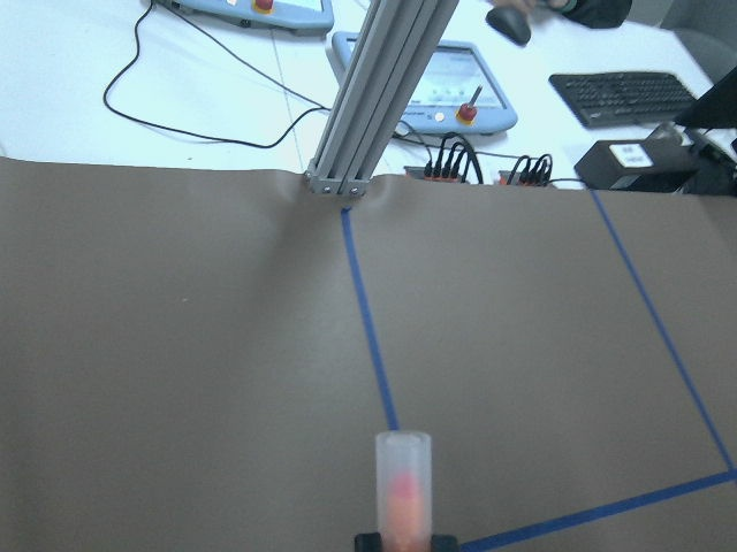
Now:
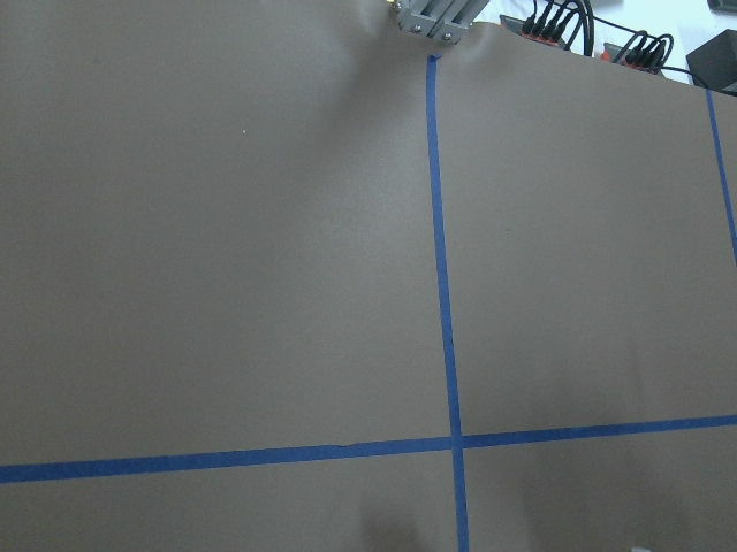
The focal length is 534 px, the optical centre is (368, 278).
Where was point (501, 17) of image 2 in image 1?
[405, 168]
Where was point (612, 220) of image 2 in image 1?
[534, 315]
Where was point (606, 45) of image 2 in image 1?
[500, 172]
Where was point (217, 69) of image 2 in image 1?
[155, 253]
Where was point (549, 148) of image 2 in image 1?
[463, 265]
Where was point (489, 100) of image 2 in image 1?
[401, 235]
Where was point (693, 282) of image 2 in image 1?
[626, 357]
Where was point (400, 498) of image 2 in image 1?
out of view
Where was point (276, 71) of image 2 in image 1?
[209, 245]
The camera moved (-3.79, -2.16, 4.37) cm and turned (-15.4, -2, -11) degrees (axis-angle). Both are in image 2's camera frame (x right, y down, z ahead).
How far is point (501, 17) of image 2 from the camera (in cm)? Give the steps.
In image 1: (405, 168)
Lens distortion: small
Corrected for the turn = (405, 168) rotated by (15.4, 2, 11) degrees = (465, 18)
Shift in x = 465 − 501 = -36 px
Pixels from centre = 465 − 368 = 97 px
Depth = (focal length × move right − pixels from centre × move ahead) / shift = (534 × (-3.79) − 97 × 4.37) / (-36) = (-2023.86 − 423.89) / (-36) = -2447.75 / (-36) = 68.0 cm
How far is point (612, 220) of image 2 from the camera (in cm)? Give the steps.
In image 1: (534, 315)
Lens distortion: small
Corrected for the turn = (534, 315) rotated by (15.4, 2, 11) degrees = (560, 204)
Shift in x = 560 − 612 = -52 px
Pixels from centre = 560 − 368 = 192 px
Depth = (focal length × move right − pixels from centre × move ahead) / shift = (534 × (-3.79) − 192 × 4.37) / (-52) = (-2023.86 − 839.04) / (-52) = -2862.9 / (-52) = 55.1 cm
